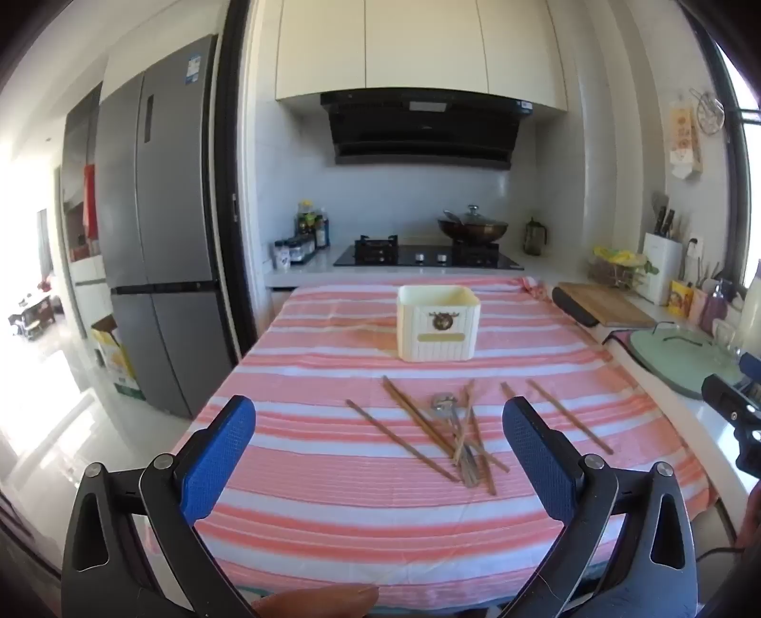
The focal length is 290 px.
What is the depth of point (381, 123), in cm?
114.4
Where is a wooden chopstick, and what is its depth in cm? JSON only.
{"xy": [408, 447], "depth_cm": 39.1}
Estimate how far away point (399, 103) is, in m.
1.01
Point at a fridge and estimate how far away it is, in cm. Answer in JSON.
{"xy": [151, 151], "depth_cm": 80.4}
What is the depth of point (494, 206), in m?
1.43
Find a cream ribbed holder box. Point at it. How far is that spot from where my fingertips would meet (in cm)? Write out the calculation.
Where the fingertips would meet: at (377, 391), depth ≈ 13.1 cm
Cream ribbed holder box: at (437, 318), depth ≈ 55.7 cm
Ahead = object depth - fingertip depth = 55.7 - 13.1 = 42.6 cm
Right of the fingertips ≈ 11.4 cm
Down from the fingertips ≈ -2.7 cm
Straight-line distance = sqrt(ahead^2 + right^2 + down^2) = sqrt(42.6^2 + 11.4^2 + (-2.7)^2) = 44.2 cm
